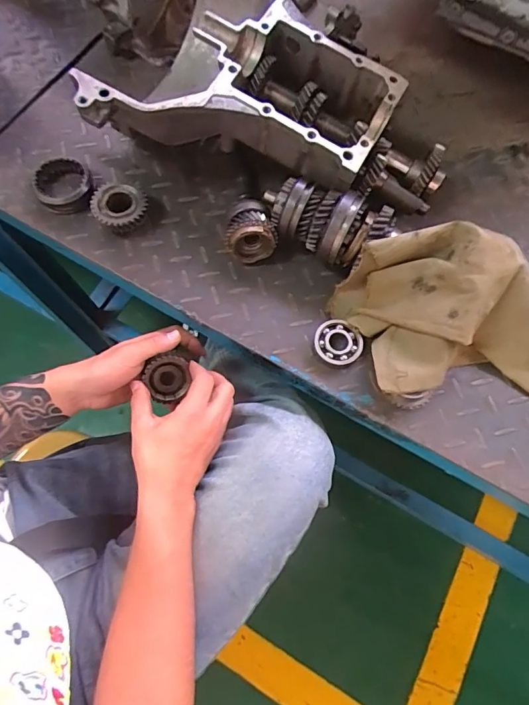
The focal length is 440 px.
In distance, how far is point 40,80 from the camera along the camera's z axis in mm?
634

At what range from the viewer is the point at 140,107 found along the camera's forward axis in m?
0.443

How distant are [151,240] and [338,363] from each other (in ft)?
0.881

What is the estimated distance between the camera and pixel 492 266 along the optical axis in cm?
40.7

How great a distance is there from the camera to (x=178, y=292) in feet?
1.635

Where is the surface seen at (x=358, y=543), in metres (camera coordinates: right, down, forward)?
(0.219, 0.444, 1.011)

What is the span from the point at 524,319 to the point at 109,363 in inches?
16.91

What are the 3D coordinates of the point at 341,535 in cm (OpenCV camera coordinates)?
(18.0, 42.8, 102.1)

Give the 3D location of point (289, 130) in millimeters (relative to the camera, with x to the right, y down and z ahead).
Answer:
(26, -230, 452)

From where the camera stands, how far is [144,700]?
0.362m

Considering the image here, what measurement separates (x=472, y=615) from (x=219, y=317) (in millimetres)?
939

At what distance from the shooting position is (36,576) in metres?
0.416

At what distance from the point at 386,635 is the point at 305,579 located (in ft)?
0.672

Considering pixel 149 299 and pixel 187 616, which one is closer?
pixel 187 616

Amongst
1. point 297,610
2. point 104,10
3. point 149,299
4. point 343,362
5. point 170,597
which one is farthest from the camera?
point 297,610

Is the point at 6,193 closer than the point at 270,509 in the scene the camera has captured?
No

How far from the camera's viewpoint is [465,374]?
0.467 meters

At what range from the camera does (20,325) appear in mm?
1313

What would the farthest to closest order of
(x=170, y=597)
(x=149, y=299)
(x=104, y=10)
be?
(x=104, y=10) → (x=149, y=299) → (x=170, y=597)

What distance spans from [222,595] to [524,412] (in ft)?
1.178

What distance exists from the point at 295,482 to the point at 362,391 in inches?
4.63

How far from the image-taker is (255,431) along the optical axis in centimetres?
46.5

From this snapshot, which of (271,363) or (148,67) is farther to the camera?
(148,67)
